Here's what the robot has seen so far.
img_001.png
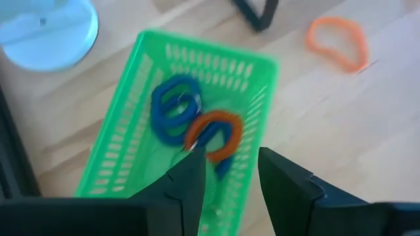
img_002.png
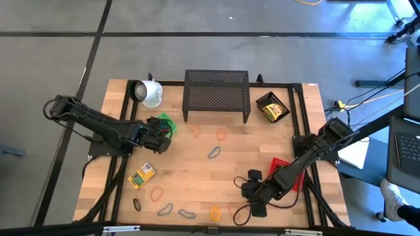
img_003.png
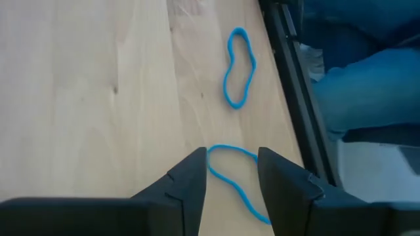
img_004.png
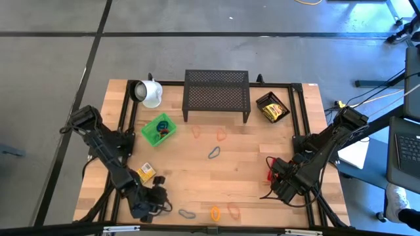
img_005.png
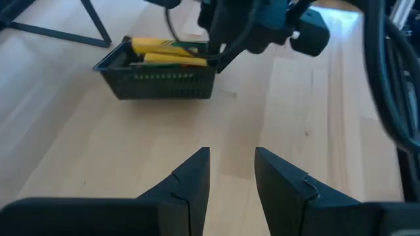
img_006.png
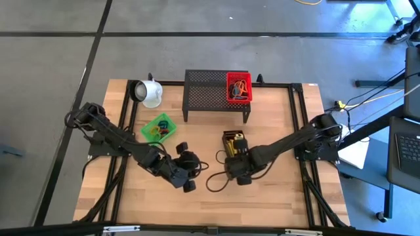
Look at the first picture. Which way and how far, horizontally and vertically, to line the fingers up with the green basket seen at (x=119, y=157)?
Left: 87 mm / down: 34 mm.
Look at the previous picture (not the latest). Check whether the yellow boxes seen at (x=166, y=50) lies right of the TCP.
No.
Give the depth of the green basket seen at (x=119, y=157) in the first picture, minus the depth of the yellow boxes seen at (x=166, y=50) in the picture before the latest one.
-90 mm.
